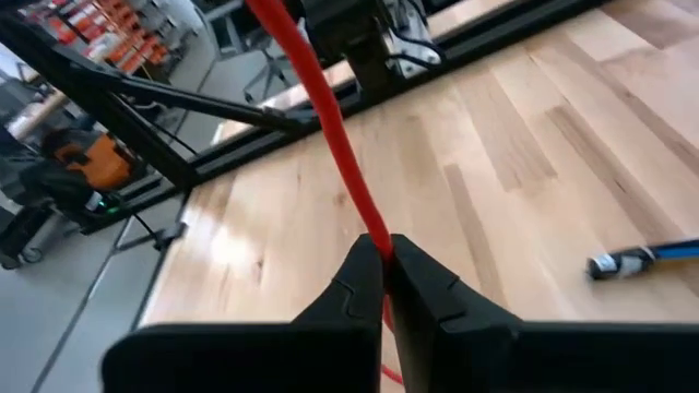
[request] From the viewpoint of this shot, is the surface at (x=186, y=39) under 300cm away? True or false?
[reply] False.
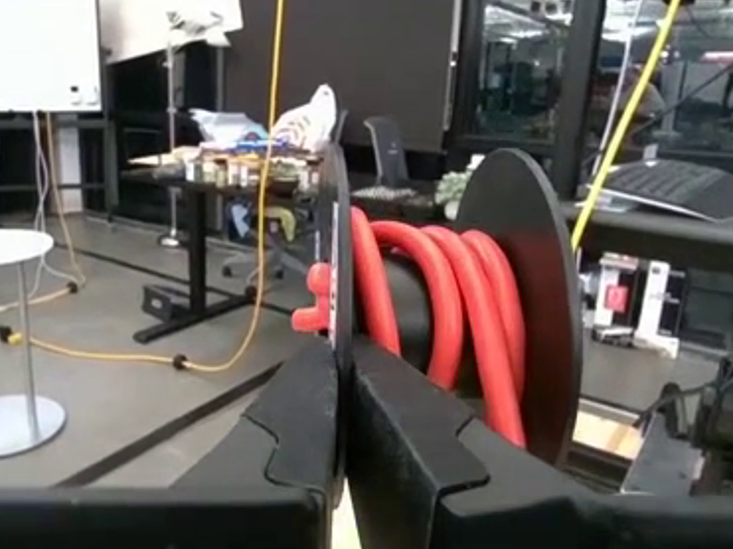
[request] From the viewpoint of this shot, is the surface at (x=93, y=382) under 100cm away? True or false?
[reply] False.
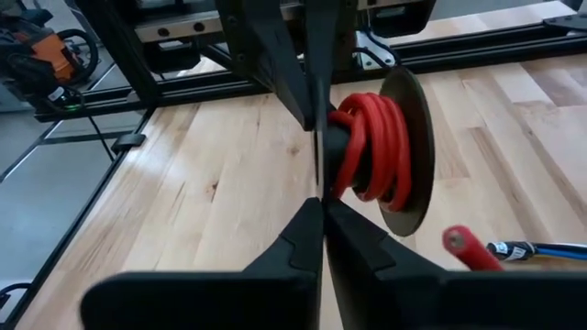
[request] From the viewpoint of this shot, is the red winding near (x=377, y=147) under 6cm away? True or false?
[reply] False.
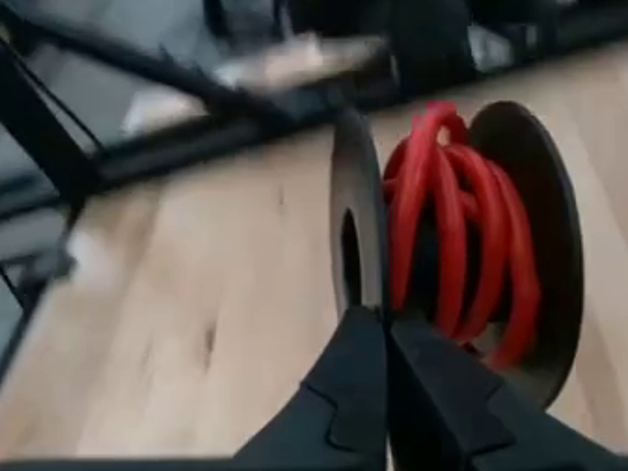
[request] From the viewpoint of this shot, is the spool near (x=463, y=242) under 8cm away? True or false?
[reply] False.
